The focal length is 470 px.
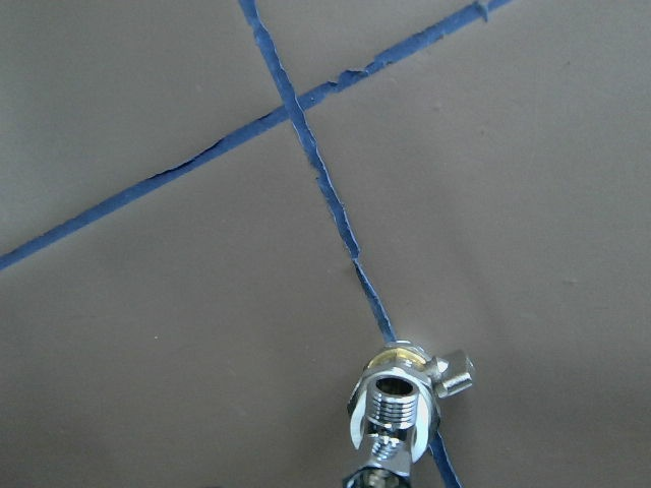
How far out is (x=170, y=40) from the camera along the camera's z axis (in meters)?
0.324

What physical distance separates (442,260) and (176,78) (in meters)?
0.217

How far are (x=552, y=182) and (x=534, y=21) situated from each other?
0.304 feet

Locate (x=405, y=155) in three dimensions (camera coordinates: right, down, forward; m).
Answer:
(0.048, -0.054, 0.288)

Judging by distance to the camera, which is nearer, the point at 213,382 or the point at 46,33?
the point at 213,382

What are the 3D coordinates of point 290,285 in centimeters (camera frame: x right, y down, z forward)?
(-2.4, 2.8, 30.8)

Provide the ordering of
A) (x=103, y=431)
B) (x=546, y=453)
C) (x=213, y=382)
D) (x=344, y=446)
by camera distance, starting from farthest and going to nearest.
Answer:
(x=103, y=431) > (x=213, y=382) > (x=344, y=446) > (x=546, y=453)

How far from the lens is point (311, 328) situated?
12.00 inches

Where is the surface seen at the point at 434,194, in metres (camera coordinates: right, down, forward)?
(0.065, -0.029, 0.284)

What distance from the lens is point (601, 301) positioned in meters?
0.264

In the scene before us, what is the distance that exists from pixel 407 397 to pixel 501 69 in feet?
0.638

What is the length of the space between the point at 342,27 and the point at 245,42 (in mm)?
65

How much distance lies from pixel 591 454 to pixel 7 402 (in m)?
0.412

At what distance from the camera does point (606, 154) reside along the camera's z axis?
261 millimetres

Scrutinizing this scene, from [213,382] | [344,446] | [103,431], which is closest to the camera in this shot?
[344,446]

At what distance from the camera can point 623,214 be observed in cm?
26.0

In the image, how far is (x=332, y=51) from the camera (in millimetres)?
297

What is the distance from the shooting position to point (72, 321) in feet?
1.145

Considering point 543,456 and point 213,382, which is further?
point 213,382

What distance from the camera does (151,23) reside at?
327 millimetres

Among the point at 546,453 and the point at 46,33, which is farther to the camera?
the point at 46,33

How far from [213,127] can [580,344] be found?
0.264m

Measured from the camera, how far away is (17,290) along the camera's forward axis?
14.18 inches
